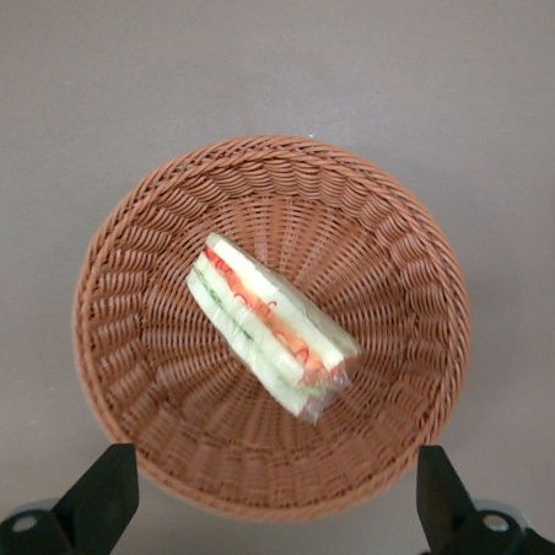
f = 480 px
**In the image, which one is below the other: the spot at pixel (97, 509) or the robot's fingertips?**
The spot at pixel (97, 509).

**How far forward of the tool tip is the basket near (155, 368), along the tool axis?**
23.2 centimetres.

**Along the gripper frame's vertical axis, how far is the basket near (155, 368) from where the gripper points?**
Down by 4.4 centimetres.

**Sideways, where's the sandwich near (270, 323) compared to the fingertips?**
Left by 1.6 centimetres.

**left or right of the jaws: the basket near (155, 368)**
Left.

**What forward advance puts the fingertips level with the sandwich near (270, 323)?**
14.4 centimetres.

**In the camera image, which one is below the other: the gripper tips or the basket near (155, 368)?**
The gripper tips.

